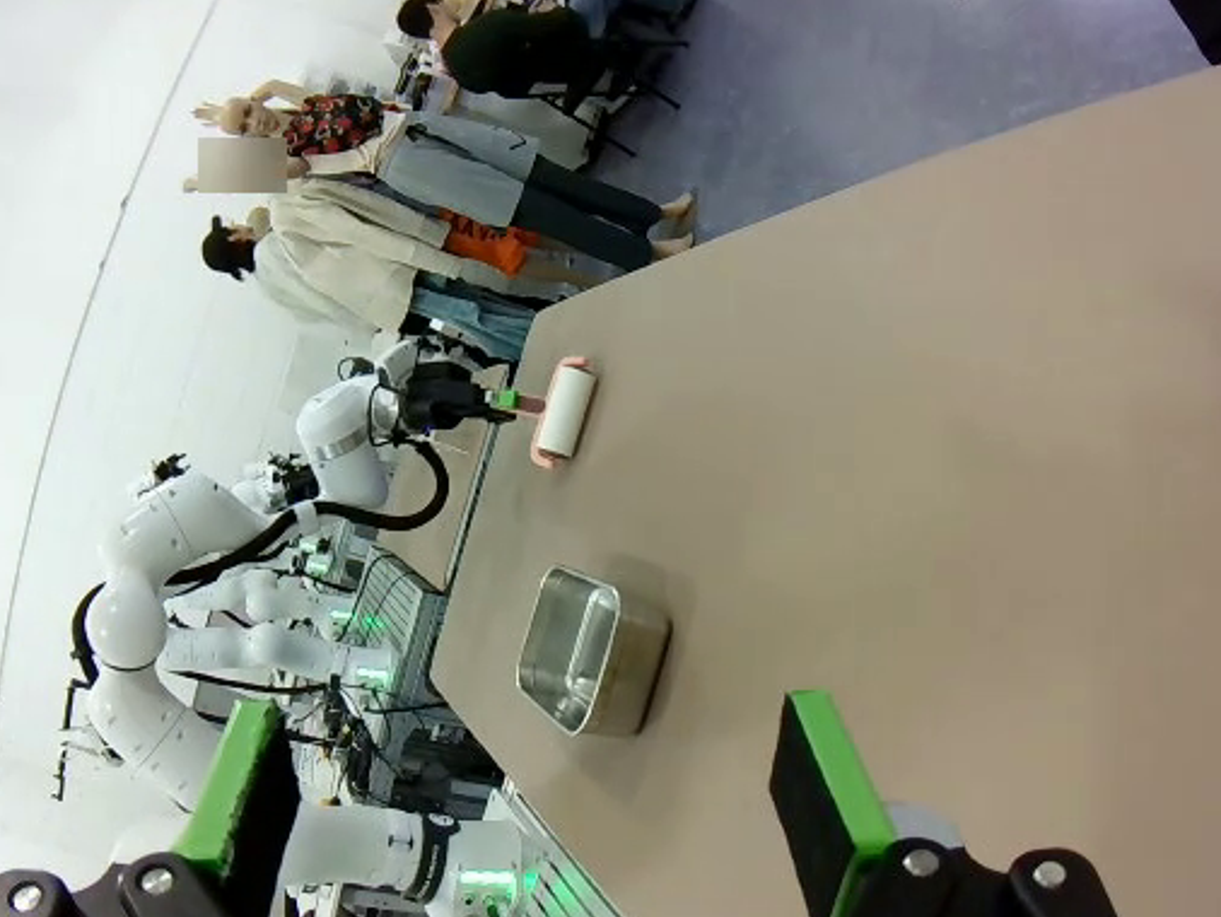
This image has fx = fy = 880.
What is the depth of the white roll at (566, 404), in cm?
104.4
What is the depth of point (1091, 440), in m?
0.375
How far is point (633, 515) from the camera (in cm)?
82.9
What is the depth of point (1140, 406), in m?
0.351
